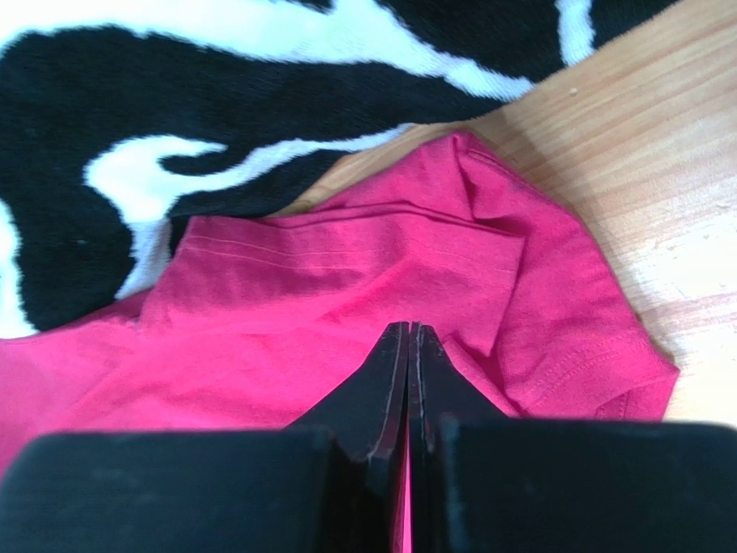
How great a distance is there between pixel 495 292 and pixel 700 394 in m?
0.10

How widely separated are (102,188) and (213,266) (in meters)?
0.06

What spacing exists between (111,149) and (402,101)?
0.11 m

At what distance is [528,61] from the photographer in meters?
0.18

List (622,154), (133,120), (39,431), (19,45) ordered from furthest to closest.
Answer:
(39,431), (622,154), (133,120), (19,45)

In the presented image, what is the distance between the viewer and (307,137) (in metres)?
0.22

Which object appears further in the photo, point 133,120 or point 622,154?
point 622,154

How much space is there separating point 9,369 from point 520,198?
415mm

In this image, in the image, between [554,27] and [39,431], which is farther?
[39,431]

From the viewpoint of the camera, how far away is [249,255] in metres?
0.25

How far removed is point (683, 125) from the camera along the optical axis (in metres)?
0.19

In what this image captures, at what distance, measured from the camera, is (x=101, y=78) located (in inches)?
6.20

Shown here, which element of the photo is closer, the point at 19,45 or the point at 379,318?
the point at 19,45

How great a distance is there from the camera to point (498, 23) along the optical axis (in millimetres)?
158

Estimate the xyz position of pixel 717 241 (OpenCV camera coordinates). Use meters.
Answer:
(0.137, -0.014, 0.194)

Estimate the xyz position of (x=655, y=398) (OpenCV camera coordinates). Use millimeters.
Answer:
(123, 52, 213)

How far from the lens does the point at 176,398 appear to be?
0.35 m

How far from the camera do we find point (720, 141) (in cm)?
18.6

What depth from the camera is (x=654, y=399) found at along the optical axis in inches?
8.42

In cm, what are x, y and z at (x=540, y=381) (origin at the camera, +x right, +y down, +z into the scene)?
(7.8, 4.7, 22.9)

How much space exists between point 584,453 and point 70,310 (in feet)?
1.00

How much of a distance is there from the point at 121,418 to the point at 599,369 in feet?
1.08

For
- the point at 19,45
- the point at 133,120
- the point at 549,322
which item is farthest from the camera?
the point at 549,322
